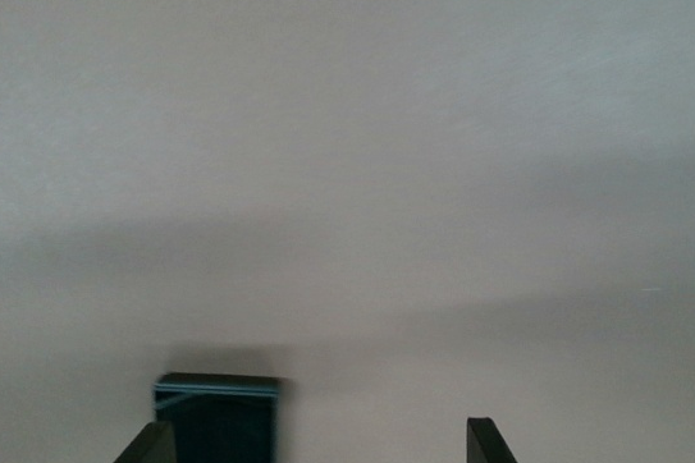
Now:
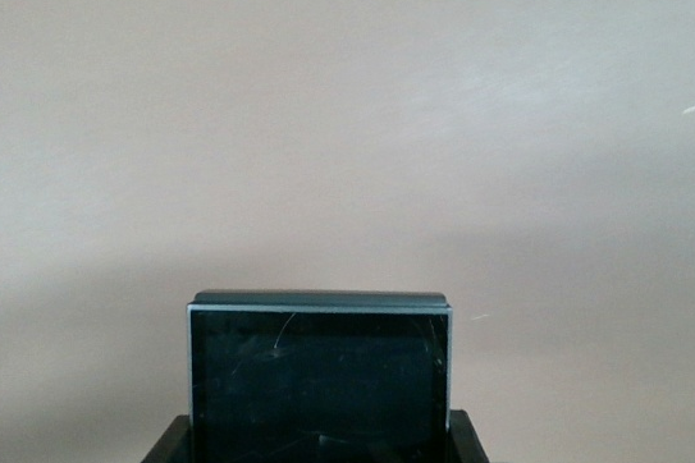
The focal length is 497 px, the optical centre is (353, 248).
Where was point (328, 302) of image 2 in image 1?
moved
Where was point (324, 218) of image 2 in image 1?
[481, 153]
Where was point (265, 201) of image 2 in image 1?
[414, 126]
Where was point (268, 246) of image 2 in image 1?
[410, 181]
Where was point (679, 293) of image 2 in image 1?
out of view
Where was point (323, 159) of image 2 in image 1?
[490, 81]
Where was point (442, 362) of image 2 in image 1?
moved
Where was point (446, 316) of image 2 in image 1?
moved
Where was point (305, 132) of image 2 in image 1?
[473, 45]
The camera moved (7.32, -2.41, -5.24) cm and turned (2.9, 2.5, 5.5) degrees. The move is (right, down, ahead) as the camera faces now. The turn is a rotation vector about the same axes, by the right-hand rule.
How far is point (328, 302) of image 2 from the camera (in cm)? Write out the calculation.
Same point in image 1: it moved, so can't triangulate
Estimated depth ≈ 13.6 cm
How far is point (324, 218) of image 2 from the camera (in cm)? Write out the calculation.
Same point in image 1: (481, 153)
Lens distortion: small
Without the rotation = (481, 153) rotated by (-2.9, -2.5, -5.5) degrees = (449, 169)
Shift in x = 449 - 324 = 125 px
Pixels from centre = 449 - 353 = 96 px
Depth = (focal length * move right - pixels from centre * move ahead) / shift = (497 * 7.32 - 96 * (-5.24)) / 125 = (3638.04 - (-503.04)) / 125 = 4141.08 / 125 = 33.1 cm
